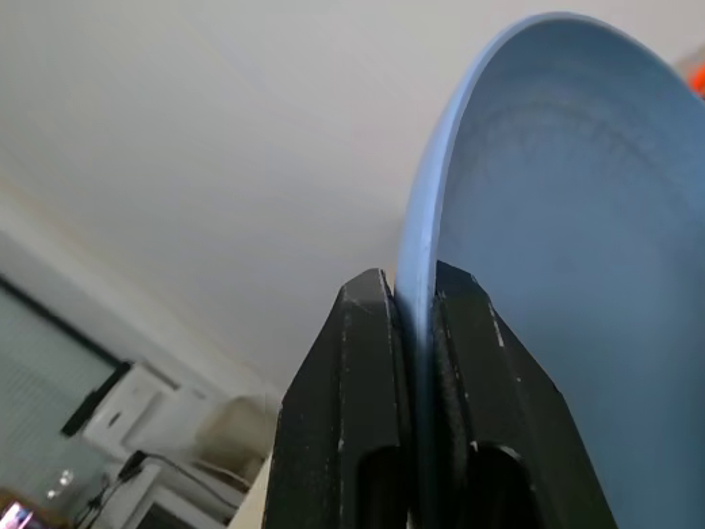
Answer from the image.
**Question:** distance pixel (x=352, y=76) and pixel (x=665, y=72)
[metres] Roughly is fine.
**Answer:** 0.64 meters

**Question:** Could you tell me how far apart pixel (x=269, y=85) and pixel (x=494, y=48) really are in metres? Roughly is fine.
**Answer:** 0.75 meters

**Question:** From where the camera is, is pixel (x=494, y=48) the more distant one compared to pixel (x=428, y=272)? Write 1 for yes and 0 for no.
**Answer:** 1

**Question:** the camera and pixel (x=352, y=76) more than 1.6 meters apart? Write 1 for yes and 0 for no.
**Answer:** 0

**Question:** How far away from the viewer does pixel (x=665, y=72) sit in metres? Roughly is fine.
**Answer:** 0.17 meters

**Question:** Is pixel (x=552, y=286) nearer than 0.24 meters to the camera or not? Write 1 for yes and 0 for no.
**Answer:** 1

